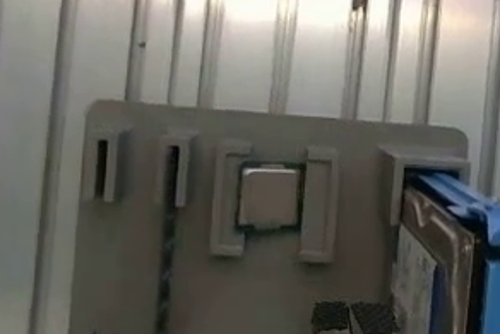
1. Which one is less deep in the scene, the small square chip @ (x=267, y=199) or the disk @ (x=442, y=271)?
The disk
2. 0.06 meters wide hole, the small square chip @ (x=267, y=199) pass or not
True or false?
True
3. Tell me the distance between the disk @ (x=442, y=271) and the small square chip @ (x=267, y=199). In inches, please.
5.1 inches
